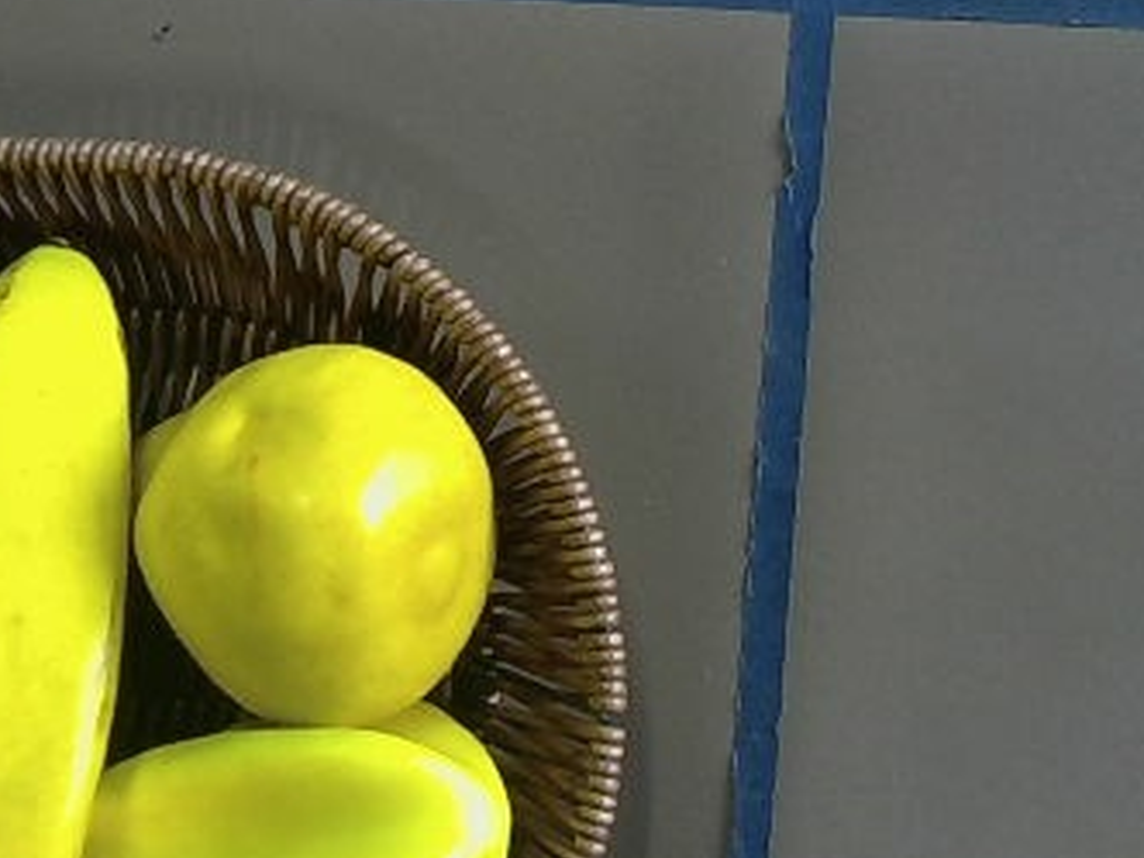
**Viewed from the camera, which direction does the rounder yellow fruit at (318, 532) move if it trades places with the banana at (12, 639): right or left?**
Left.

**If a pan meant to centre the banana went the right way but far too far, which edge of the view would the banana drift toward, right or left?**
Right.

